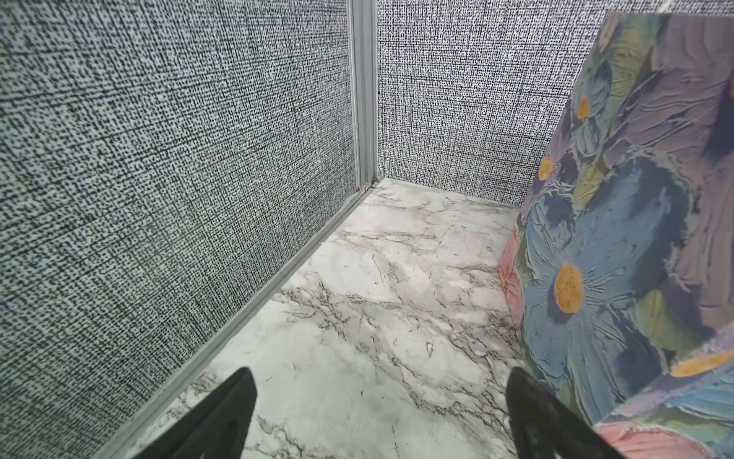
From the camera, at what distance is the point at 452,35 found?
0.44 metres

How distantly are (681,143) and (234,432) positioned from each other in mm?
223

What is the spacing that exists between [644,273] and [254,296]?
1.434ft

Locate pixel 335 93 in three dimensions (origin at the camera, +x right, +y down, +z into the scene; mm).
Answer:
(-80, -249, 480)

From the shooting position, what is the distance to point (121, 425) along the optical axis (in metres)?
0.27

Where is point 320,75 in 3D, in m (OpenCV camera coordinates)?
(-0.097, -0.251, 0.429)

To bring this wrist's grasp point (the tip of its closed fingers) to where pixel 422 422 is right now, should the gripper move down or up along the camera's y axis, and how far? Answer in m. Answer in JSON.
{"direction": "down", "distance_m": 0.106}

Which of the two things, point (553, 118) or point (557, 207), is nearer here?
point (557, 207)

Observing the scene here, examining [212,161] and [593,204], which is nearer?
[593,204]

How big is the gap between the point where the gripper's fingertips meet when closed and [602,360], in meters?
0.16

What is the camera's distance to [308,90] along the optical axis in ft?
1.36

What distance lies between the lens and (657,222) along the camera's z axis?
0.13m

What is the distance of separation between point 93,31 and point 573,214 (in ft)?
1.30

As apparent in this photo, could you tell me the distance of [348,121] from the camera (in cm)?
53.9

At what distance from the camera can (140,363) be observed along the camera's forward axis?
277 mm

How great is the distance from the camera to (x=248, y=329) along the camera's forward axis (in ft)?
0.99

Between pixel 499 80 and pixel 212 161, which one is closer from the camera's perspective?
pixel 212 161

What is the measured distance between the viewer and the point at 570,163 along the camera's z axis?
21.9cm

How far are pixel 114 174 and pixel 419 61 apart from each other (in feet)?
1.56

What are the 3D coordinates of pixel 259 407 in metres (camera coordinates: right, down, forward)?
(-0.113, 0.152, 0.241)

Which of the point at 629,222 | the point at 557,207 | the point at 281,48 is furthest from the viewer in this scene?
the point at 281,48

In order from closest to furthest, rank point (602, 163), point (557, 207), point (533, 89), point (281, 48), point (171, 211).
point (602, 163) → point (557, 207) → point (171, 211) → point (281, 48) → point (533, 89)

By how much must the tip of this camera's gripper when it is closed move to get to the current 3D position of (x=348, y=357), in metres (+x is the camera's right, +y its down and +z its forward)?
(-0.032, 0.072, 0.182)

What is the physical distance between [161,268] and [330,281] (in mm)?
189

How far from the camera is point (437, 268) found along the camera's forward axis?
37.3 centimetres

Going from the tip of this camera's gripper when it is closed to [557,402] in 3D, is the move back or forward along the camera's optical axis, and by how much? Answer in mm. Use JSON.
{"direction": "back", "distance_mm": 19}

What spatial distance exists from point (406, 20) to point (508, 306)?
18.67 inches
